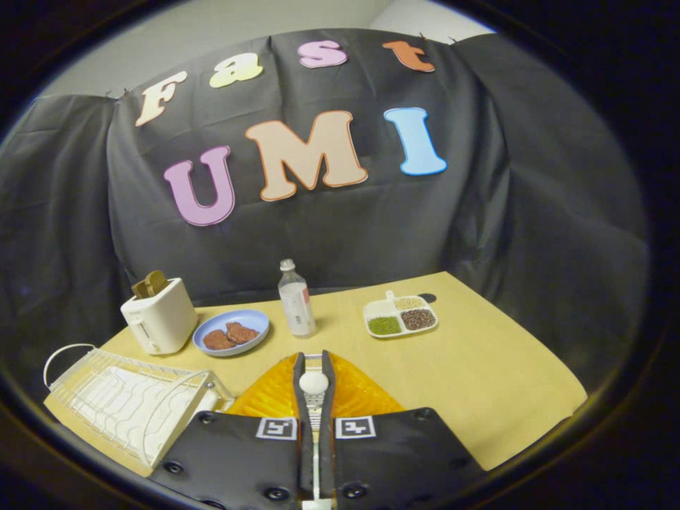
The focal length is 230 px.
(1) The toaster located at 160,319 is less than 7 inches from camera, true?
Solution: No
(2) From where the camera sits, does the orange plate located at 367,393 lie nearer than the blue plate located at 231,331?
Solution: Yes
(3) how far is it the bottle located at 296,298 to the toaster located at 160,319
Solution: ~13.9 inches
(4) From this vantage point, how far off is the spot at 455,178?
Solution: ~29.0 inches
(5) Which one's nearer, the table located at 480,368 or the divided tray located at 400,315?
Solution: The table
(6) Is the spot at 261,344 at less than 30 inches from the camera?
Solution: Yes
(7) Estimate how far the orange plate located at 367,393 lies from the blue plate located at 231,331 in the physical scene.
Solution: ~21.0 inches
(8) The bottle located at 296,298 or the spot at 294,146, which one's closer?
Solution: The bottle located at 296,298
